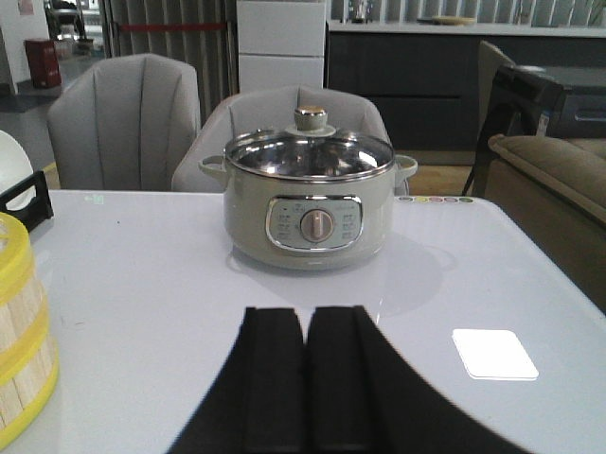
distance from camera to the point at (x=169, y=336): 50.3 centimetres
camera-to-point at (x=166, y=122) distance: 139.9 centimetres
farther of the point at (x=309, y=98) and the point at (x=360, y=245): the point at (x=309, y=98)
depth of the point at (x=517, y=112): 194.1 centimetres
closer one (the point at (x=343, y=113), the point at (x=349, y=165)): the point at (x=349, y=165)
